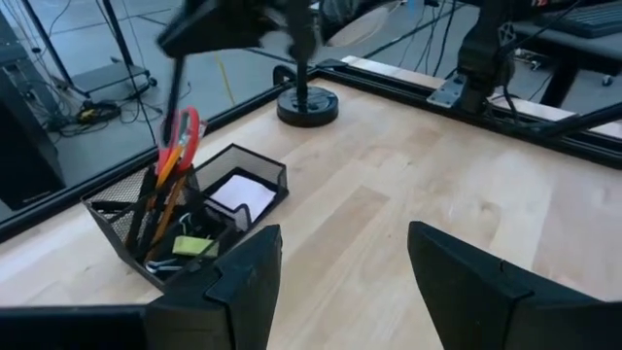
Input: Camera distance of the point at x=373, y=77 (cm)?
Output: approximately 75.8 cm
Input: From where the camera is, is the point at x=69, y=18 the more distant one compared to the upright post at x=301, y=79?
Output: yes
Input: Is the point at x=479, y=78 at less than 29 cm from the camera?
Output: no
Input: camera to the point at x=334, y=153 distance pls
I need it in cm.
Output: approximately 54.4 cm
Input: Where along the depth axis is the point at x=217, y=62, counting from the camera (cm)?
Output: approximately 332.3 cm
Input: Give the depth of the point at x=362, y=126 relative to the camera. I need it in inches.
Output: approximately 24.0 in
